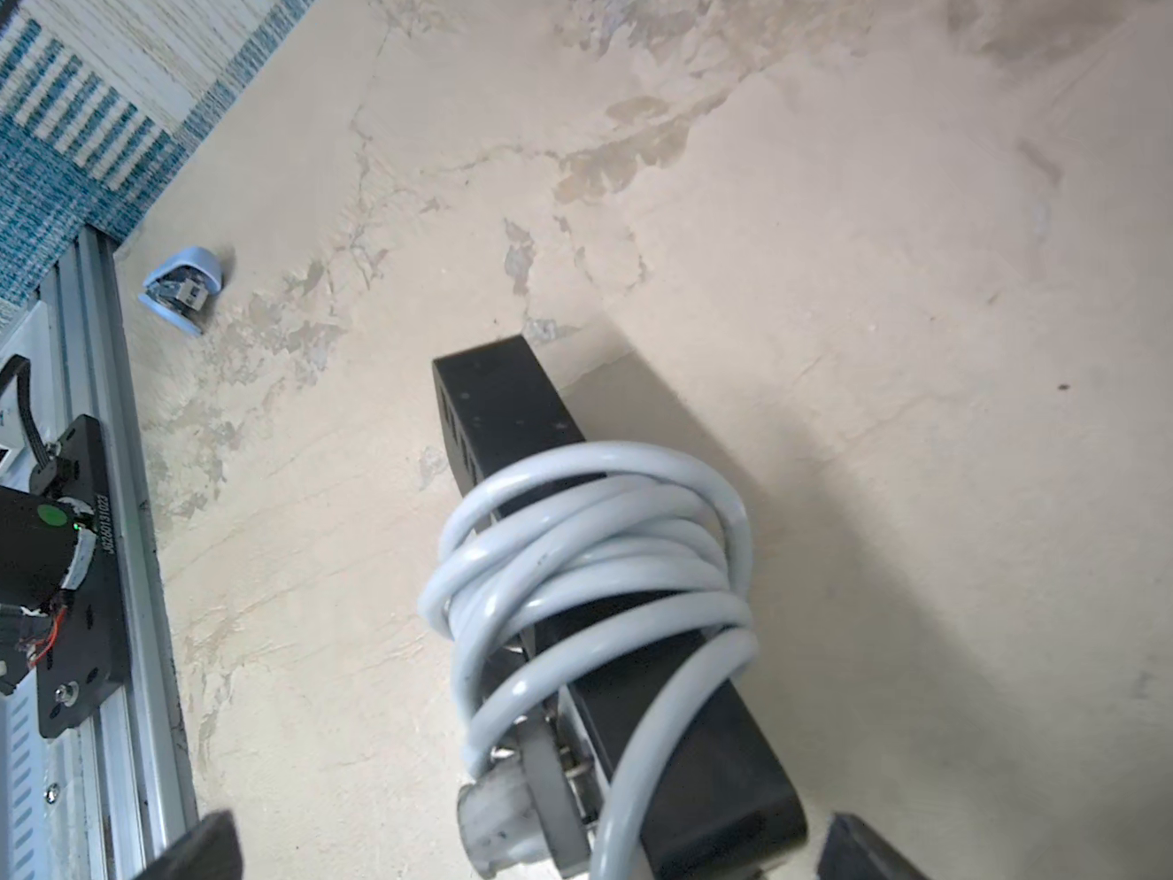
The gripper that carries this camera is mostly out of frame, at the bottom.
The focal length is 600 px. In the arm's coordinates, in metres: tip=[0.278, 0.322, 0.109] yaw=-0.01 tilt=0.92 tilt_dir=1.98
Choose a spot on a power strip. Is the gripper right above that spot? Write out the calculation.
Power strip: pixel (503, 409)
Spot straight below the gripper: (605, 840)
Gap right in the image ≈ -0.032 m
Gap up in the image ≈ 0.104 m
Image right, in the arm's axes = (cos(yaw), sin(yaw)) = (cos(-0.01), sin(-0.01)) = (1.000, -0.010)
Image up, in the arm's axes = (-sin(yaw), cos(yaw)) = (0.010, 1.000)
Move = gap right × image right + gap up × image up = -0.032 × (1.000, -0.010) + 0.104 × (0.010, 1.000) = (-0.031, 0.104) m
Target = tip + move = (0.278, 0.322) + (-0.031, 0.104) = (0.247, 0.426) m
Distance to move = √((-0.031)² + 0.104²) = 0.109 m
Lined up (within 0.02 m)? 0.109 ≥ 0.02, so no
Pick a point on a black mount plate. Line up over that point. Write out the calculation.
Black mount plate: pixel (92, 584)
Spot straight below the gripper: (605, 840)
Gap right in the image ≈ -0.343 m
Gap up in the image ≈ 0.101 m
Image right, in the arm's axes = (cos(yaw), sin(yaw)) = (cos(-0.01), sin(-0.01)) = (1.000, -0.010)
Image up, in the arm's axes = (-sin(yaw), cos(yaw)) = (0.010, 1.000)
Move = gap right × image right + gap up × image up = -0.343 × (1.000, -0.010) + 0.101 × (0.010, 1.000) = (-0.342, 0.104) m
Target = tip + move = (0.278, 0.322) + (-0.342, 0.104) = (-0.064, 0.426) m
Distance to move = √((-0.342)² + 0.104²) = 0.357 m
Lined up to begin with (within 0.02 m)? 0.357 ≥ 0.02, so no
